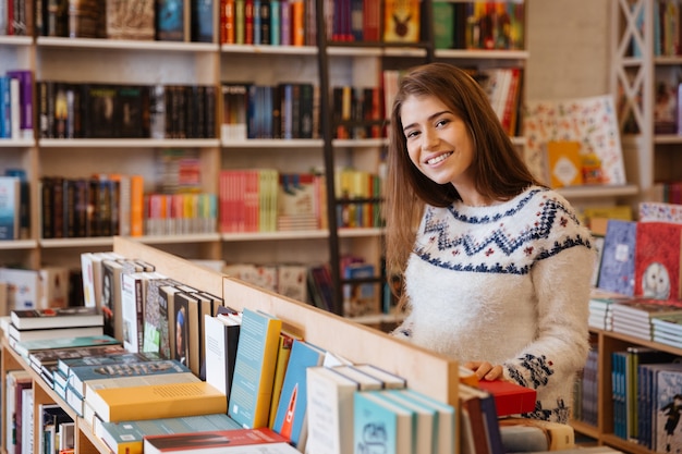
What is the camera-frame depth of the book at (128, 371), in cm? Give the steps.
Edge pixels: (68, 385), (175, 360)
True size across the line of sight: about 28.3 cm
Apparent size = sqrt((175 - 68)^2 + (385 - 360)^2) = 110 px
Focal length: about 1330 px
Distance = focal length * true size / apparent size = 1330 * 28.3 / 110 = 342.2 cm
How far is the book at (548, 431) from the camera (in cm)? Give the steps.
Edge pixels: (501, 436), (574, 431)
True size across the line of sight: about 13.7 cm
Apparent size = sqrt((574 - 501)^2 + (436 - 431)^2) = 73 px
Distance = focal length * true size / apparent size = 1330 * 13.7 / 73 = 249.6 cm
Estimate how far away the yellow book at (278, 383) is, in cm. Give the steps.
Edge pixels: (298, 337), (268, 427)
True size across the line of sight: about 21.1 cm
Apparent size = sqrt((298 - 268)^2 + (427 - 337)^2) = 95 px
Distance = focal length * true size / apparent size = 1330 * 21.1 / 95 = 295.4 cm
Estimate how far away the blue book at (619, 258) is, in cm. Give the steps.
Edge pixels: (618, 220), (615, 293)
True size across the line of sight: about 28.0 cm
Apparent size = sqrt((618 - 615)^2 + (293 - 220)^2) = 73 px
Distance = focal length * true size / apparent size = 1330 * 28.0 / 73 = 510.1 cm
